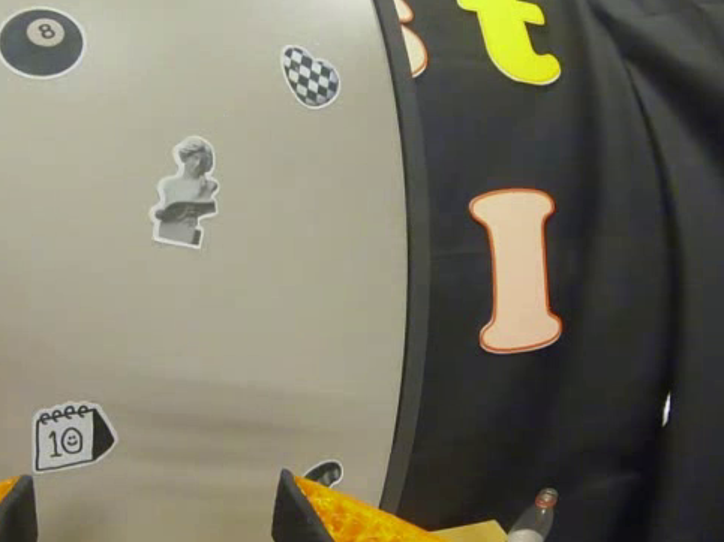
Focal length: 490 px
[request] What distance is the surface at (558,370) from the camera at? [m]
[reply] 0.850
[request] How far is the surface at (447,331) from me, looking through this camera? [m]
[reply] 0.816
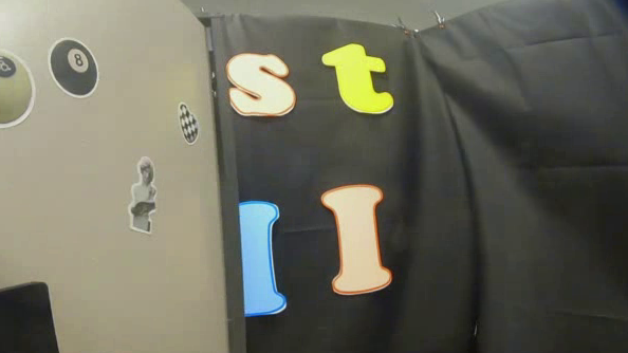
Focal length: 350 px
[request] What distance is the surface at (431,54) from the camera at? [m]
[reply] 1.039
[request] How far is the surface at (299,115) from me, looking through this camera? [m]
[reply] 0.921
